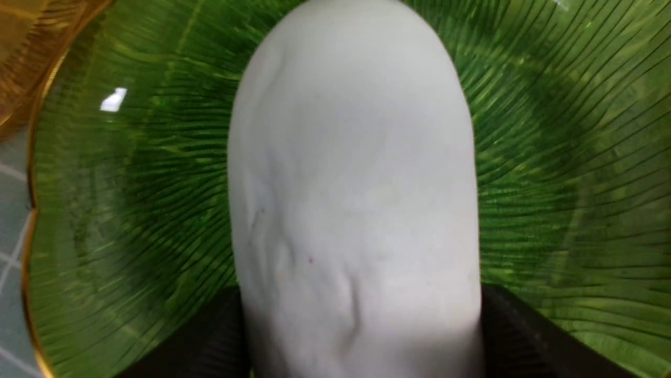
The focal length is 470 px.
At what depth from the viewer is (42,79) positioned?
200 mm

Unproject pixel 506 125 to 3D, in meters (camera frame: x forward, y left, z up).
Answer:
(0.185, -0.062, 0.028)

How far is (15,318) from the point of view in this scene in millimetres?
229

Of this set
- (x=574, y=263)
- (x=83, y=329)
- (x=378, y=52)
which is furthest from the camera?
(x=83, y=329)

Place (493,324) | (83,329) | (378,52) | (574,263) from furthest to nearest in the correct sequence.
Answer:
1. (83,329)
2. (574,263)
3. (493,324)
4. (378,52)

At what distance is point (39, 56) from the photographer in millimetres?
251

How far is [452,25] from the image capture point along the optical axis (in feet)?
0.64

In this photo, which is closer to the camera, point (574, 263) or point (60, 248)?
point (574, 263)

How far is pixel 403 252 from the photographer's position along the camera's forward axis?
0.08 metres

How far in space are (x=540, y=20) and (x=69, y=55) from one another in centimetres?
18.8

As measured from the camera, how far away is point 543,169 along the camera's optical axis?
17.8 centimetres

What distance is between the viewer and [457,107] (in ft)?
0.29

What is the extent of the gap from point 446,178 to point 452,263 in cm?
1.6

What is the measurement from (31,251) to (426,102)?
0.17m

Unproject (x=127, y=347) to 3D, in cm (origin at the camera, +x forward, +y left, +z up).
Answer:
(19.2, 8.7, -6.0)

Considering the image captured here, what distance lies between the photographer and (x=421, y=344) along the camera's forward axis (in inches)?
3.34

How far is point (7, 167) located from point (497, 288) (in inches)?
9.94

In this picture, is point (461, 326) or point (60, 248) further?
point (60, 248)

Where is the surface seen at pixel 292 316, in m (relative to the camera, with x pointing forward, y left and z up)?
(0.086, 0.010, -0.021)

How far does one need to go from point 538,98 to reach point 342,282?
13.6cm

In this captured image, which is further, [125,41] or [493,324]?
[125,41]

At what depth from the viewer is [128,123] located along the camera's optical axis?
8.42 inches

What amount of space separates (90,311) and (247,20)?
139 mm
